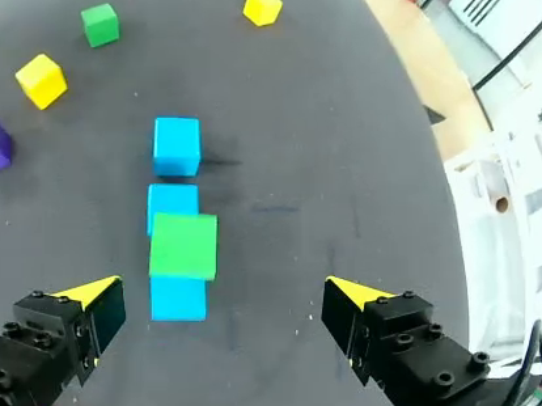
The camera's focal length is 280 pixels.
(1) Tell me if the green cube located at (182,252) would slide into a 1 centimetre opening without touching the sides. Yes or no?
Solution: No
